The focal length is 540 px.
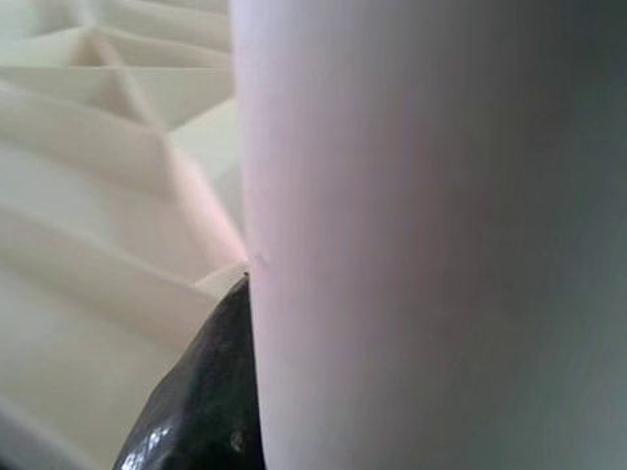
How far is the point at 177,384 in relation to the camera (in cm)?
6.5

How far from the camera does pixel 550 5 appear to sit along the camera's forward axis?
3.6 centimetres

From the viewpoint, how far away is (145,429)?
0.062 metres

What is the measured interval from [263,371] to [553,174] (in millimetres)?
35

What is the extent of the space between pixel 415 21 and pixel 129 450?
0.177 feet

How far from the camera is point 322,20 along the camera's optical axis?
0.043m

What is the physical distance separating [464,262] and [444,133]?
0.038 ft

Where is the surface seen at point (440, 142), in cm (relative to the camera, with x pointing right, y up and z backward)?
(1.0, 0.7, -4.2)

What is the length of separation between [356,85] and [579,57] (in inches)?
0.67

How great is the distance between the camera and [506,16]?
3.7 centimetres

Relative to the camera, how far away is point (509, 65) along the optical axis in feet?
0.128

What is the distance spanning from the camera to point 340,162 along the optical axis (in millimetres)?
47

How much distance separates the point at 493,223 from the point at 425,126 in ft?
0.033

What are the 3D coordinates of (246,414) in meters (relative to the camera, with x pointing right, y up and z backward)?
(-0.007, -0.020, -0.061)

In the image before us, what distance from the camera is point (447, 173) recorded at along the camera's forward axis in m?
0.043

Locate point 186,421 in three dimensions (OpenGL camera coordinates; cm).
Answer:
(-1.4, -2.0, -5.9)

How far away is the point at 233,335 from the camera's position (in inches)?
2.65
